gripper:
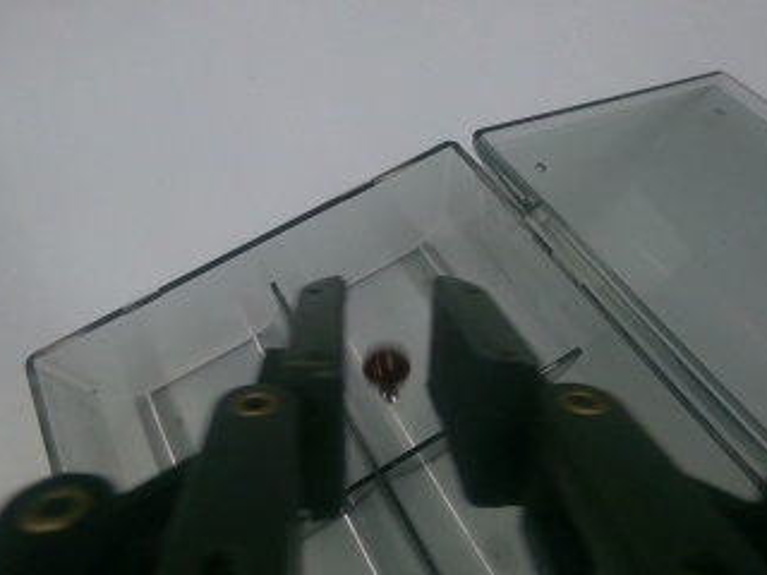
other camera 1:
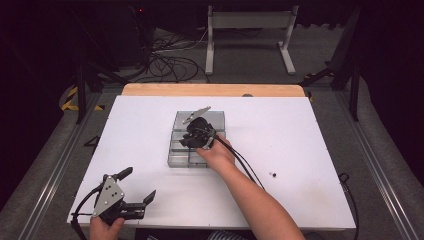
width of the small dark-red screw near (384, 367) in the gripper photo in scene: 1.2 cm.
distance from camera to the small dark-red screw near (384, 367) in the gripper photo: 15.4 cm.
